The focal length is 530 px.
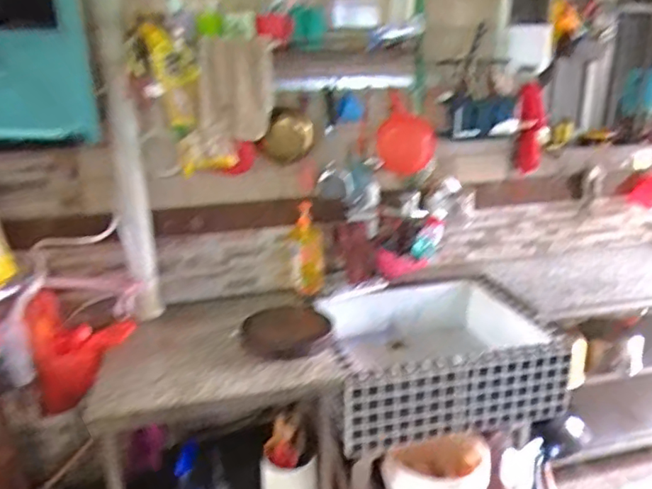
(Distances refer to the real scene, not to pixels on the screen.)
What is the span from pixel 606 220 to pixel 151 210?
5.607 ft

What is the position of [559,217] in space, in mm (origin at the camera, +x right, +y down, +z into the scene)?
(904, -103, 2067)

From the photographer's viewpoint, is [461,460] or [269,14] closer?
[269,14]

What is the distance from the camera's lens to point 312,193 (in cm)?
167.2

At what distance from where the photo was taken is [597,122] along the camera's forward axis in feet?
7.108

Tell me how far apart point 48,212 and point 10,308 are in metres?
0.287

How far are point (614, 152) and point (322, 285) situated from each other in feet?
4.269

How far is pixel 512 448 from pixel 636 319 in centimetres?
96.2

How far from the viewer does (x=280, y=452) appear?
1475 mm

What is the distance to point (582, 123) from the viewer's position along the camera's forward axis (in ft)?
7.085

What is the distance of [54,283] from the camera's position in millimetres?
1502

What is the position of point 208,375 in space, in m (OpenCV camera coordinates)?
(-0.295, 0.328, 1.333)

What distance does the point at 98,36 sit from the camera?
3.934ft

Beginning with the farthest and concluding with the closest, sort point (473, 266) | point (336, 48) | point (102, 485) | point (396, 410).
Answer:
point (473, 266), point (102, 485), point (336, 48), point (396, 410)

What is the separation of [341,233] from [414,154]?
348mm

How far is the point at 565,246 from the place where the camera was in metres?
2.128

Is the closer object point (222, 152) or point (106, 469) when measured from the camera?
point (222, 152)

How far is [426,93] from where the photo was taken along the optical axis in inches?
69.46

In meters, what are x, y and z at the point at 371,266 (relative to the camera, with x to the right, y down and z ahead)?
(0.155, 0.073, 1.810)

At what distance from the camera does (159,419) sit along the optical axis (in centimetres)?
124.2

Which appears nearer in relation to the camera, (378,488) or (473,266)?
(378,488)

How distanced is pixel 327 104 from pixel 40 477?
157.2cm

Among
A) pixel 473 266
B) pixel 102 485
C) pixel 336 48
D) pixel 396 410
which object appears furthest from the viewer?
pixel 473 266
